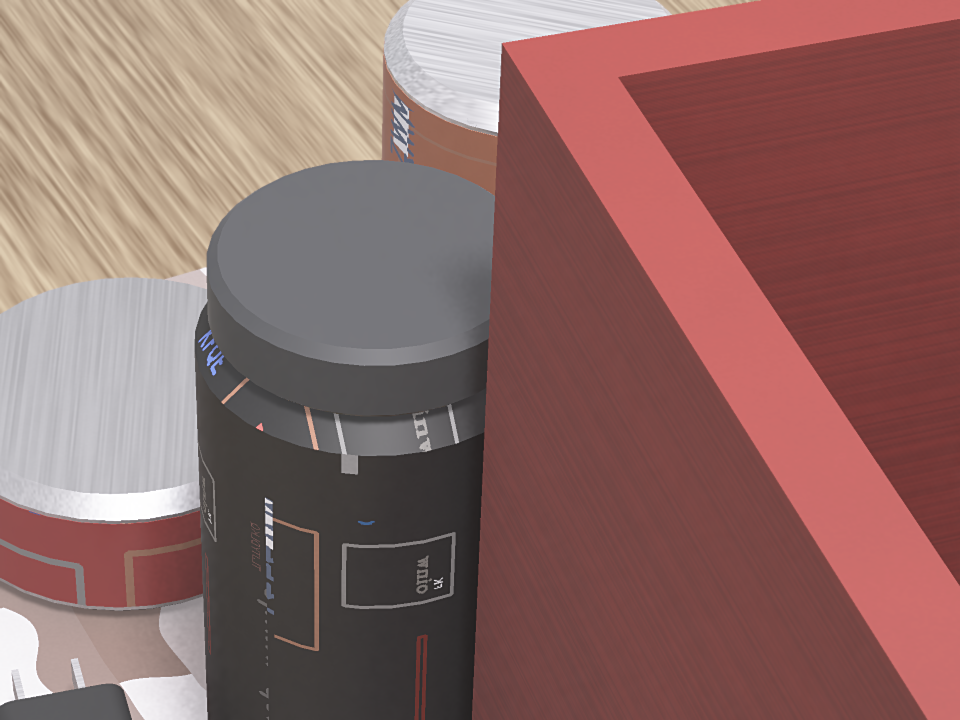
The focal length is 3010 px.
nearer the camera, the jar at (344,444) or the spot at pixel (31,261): The jar at (344,444)
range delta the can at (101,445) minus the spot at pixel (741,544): 26cm
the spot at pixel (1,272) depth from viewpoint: 178cm
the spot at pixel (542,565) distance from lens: 49cm
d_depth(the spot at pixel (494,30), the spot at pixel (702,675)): 22cm
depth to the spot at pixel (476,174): 63cm
